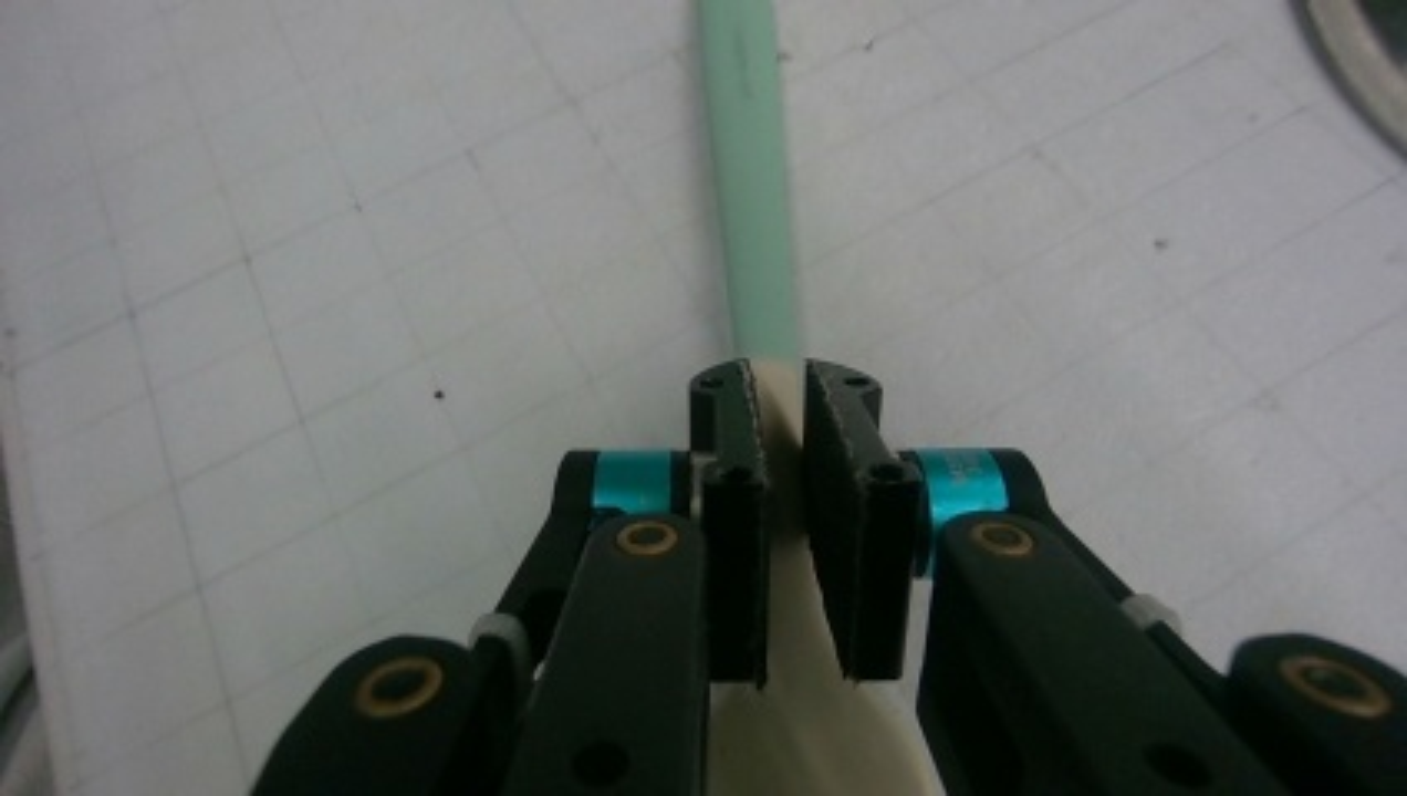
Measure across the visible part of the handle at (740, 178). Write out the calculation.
Actual size ≈ 1.4 cm
Endpoints: (713, 181), (786, 175)
Size in pixels = sqrt((786 - 713)^2 + (181 - 175)^2) = 73 px
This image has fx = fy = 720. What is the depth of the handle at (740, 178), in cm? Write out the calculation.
Depth = focal length * actual size / size in pixels = 720 * 1.4 / 73 = 13.8 cm
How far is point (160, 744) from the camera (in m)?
0.11
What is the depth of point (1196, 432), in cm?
11.5
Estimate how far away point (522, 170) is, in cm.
14.4
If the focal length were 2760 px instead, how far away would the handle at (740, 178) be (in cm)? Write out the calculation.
Depth = focal length * actual size / size in pixels = 2760 * 1.4 / 73 = 52.9 cm
